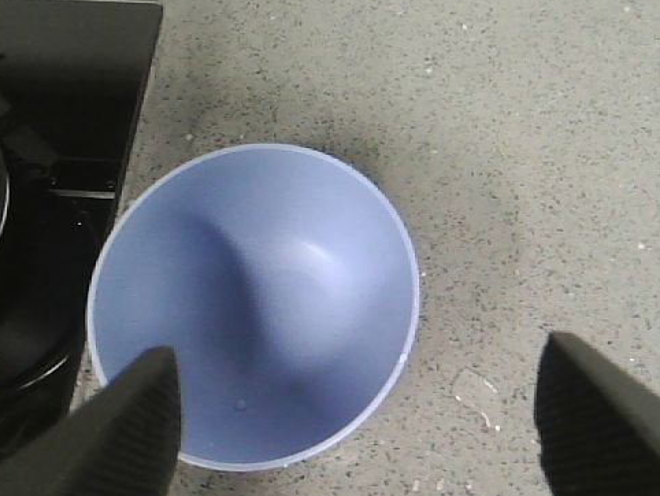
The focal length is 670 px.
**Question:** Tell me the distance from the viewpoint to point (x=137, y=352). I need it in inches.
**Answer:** Estimated at 12.6 in.

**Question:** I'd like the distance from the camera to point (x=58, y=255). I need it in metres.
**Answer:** Close to 0.395 m.

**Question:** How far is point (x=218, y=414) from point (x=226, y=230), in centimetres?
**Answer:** Around 9.6 cm.

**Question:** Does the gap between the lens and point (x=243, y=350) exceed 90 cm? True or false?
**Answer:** false

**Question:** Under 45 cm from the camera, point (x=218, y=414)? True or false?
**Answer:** true

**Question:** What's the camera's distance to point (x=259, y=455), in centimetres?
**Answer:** It's about 28.4 cm away.

